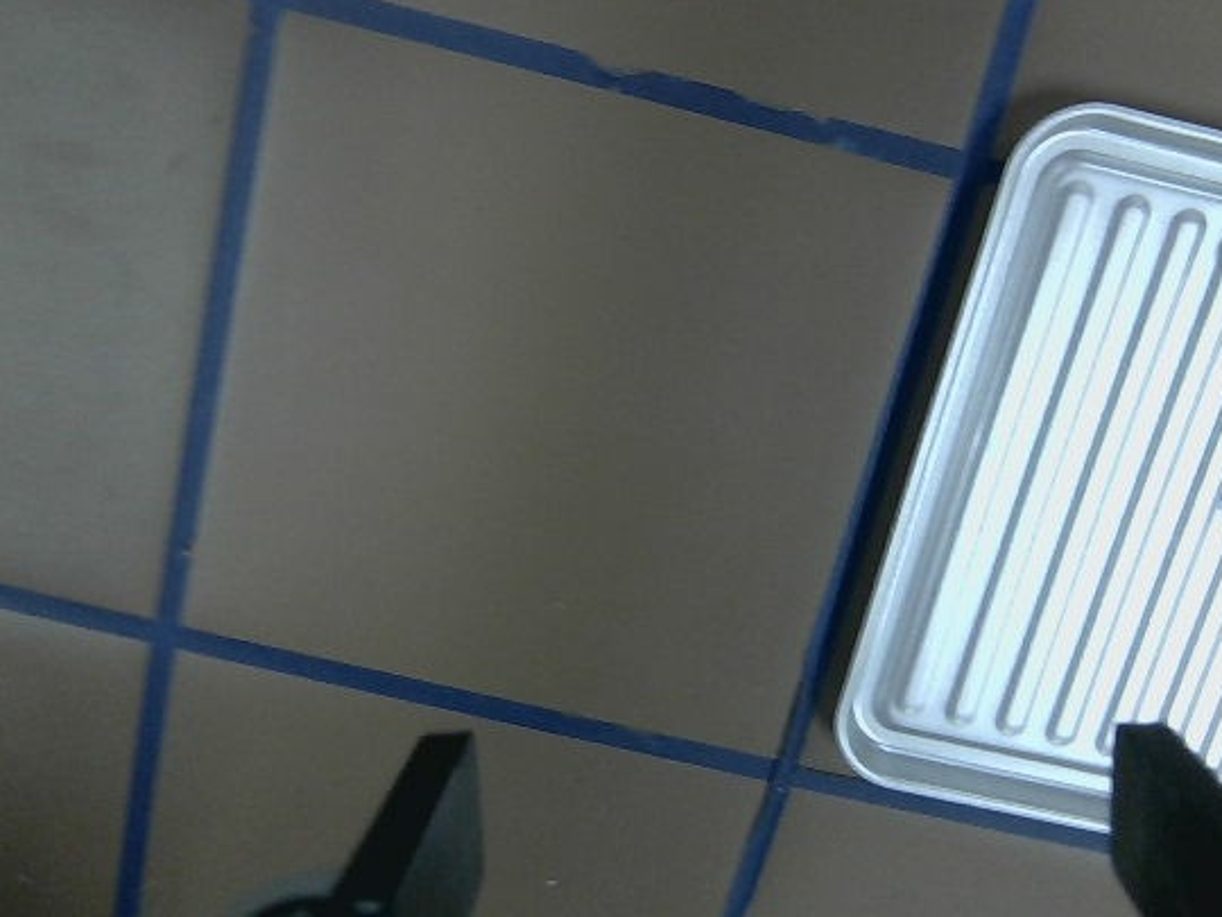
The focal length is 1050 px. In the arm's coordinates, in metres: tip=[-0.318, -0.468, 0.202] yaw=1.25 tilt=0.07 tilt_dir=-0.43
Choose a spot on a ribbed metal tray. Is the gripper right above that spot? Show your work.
Ribbed metal tray: at (1071, 587)
Spot straight below the gripper: (750, 425)
Gap right in the picture ≈ 0.117 m
Gap up in the picture ≈ -0.066 m
Picture right, in the arm's axes = (cos(yaw), sin(yaw)) = (cos(1.25), sin(1.25)) = (0.315, 0.949)
Picture up, in the arm's axes = (-sin(yaw), cos(yaw)) = (-0.949, 0.315)
Move = gap right * picture right + gap up * picture up = 0.117 * (0.315, 0.949) + (-0.066) * (-0.949, 0.315) = (0.099, 0.090) m
Target = tip + move = (-0.318, -0.468) + (0.099, 0.090) = (-0.219, -0.378) m
Length of the move = sqrt(0.099^2 + 0.090^2) = 0.134 m
Lined up (within 0.02 m)? 0.134 >= 0.02, so no
